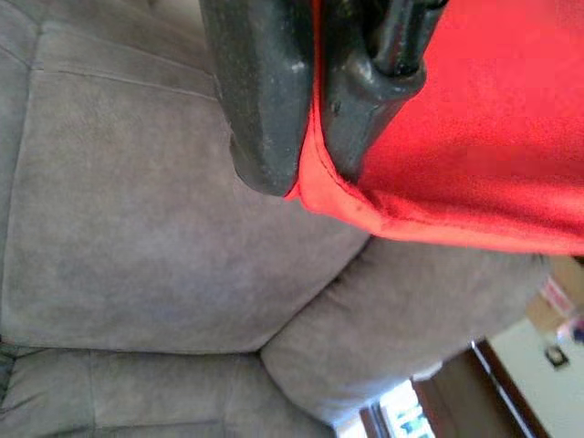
Prompt: Depth of the spot at <71, 120> from the viewer?
Response: Maybe 36.7 centimeters.

Prompt: Which one is less deep in the scene, the spot at <216, 336> or the spot at <147, 109>?
Response: The spot at <147, 109>.

Prompt: depth of the spot at <115, 46>
Response: I'd say 37.9 centimeters.

Prompt: What is the distance between the camera and the spot at <192, 313>?
Response: Looks like 58.8 centimeters.

Prompt: What's the range from the camera to the spot at <48, 353>?
Response: I'd say 61.5 centimeters.

Prompt: the depth at the spot at <169, 307>?
Response: Its depth is about 56.3 centimeters.

